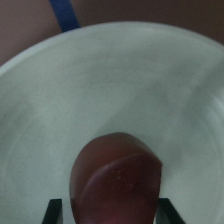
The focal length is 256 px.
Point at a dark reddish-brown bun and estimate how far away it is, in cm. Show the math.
Position in the image: (115, 195)
Endpoints: (69, 189), (158, 196)
Span in pixels = sqrt((158 - 69)^2 + (196 - 189)^2) = 89 px
True span: about 4.5 cm
Depth = focal length * true span / span in pixels = 256 * 4.5 / 89 = 12.9 cm
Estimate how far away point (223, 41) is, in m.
0.14
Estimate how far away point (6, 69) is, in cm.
11.2
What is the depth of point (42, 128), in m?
0.14
